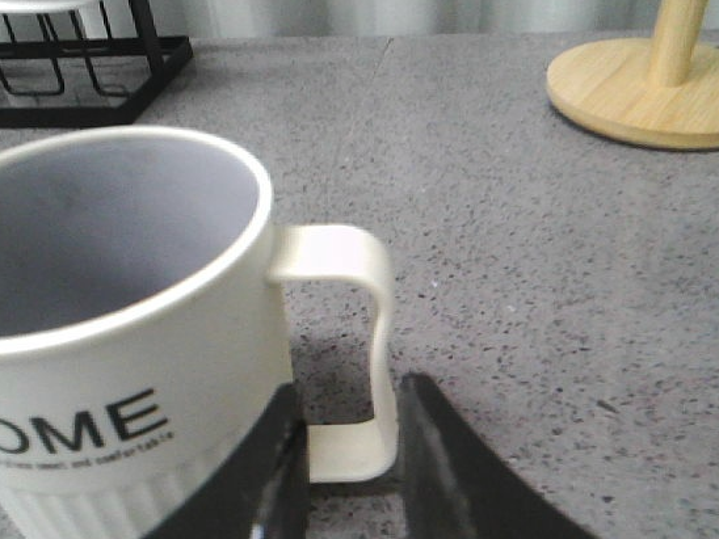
Measured in 3D, the distance from the spot at pixel (690, 300) to the spot at pixel (184, 159) is 7.4 inches.
Ranking the spot at pixel (395, 352) and the spot at pixel (267, 209) by depth, the farther comes out as the spot at pixel (395, 352).
The camera is separated from the spot at pixel (495, 510) by 2.9 inches.
